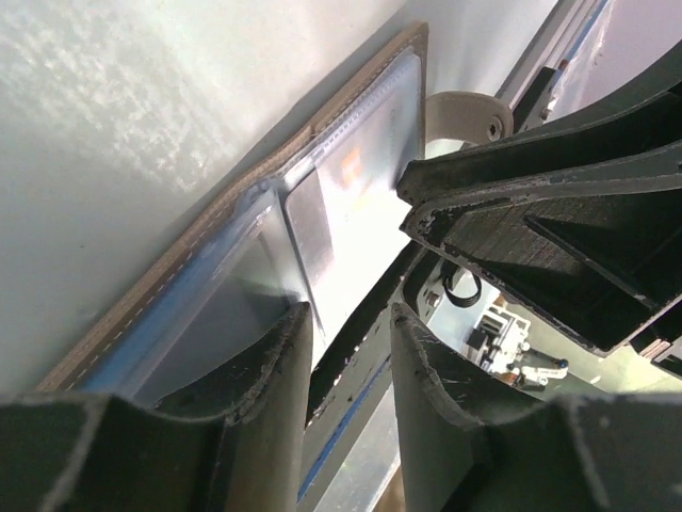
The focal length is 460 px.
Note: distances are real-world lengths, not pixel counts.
[request] If I drew a straight line from the spot at pixel (392, 300) to the spot at pixel (120, 133), how long would it be?
[reply] 7.9 inches
[request] Which has more distance from the camera: the spot at pixel (384, 372) or the spot at pixel (498, 37)?
[reply] the spot at pixel (384, 372)
[request] the depth at the spot at pixel (392, 300)?
[reply] 10.4 inches
[request] Is the spot at pixel (203, 93) less than 2 inches from the camera?
[reply] no
[request] From the camera, how far is the spot at pixel (269, 169)?
[reply] 4.4 inches
[request] What is the distance between the camera and the spot at pixel (178, 147)?
[reply] 3.6 inches
